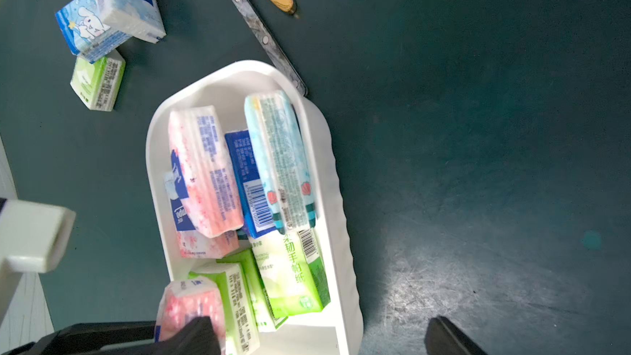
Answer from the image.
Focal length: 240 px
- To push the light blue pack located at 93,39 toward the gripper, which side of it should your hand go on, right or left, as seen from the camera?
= left
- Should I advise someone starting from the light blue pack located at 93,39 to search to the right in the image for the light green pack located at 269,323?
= yes
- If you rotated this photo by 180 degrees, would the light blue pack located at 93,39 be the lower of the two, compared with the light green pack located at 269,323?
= yes
